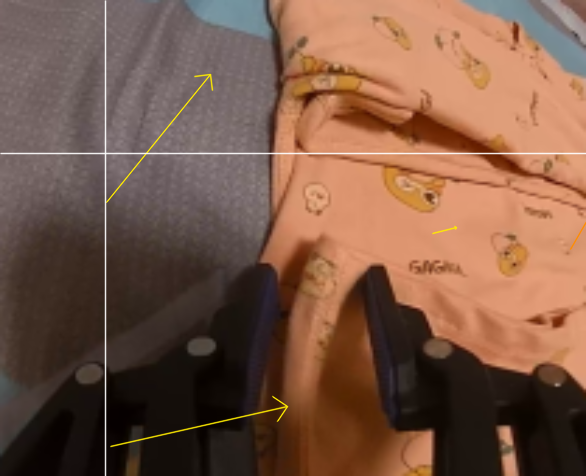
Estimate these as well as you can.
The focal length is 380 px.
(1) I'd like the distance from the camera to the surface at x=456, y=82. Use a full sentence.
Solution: The z-distance from the camera to the surface at x=456, y=82 is 18.7 centimeters.
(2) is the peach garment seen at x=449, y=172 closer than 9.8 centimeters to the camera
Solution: no
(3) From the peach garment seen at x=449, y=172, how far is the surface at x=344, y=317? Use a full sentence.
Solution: A straight line from the peach garment seen at x=449, y=172 to the surface at x=344, y=317 would be 10.4 centimeters long.
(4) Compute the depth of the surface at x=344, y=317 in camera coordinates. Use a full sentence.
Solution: From where the picture was taken, the surface at x=344, y=317 is about 11.2 centimeters away.
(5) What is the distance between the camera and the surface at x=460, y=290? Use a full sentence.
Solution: From where the picture was taken, the surface at x=460, y=290 is about 15.4 centimeters away.
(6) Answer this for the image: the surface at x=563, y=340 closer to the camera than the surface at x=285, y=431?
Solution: no
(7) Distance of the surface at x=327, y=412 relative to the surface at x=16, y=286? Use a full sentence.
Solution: A straight line from the surface at x=16, y=286 to the surface at x=327, y=412 would be 10.2 centimeters long.
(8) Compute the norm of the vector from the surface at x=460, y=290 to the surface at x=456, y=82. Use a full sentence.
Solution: The distance separating the surface at x=460, y=290 and the surface at x=456, y=82 is roughly 11.9 centimeters.
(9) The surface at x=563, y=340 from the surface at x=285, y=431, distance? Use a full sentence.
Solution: The segment joining the surface at x=563, y=340 and the surface at x=285, y=431 has a length of 15.6 centimeters.
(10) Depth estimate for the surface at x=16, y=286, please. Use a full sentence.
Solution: From the lens, the surface at x=16, y=286 is about 9.4 centimeters away.
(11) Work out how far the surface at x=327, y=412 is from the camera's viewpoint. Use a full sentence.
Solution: The distance between the lens and the surface at x=327, y=412 is 10.6 centimeters.
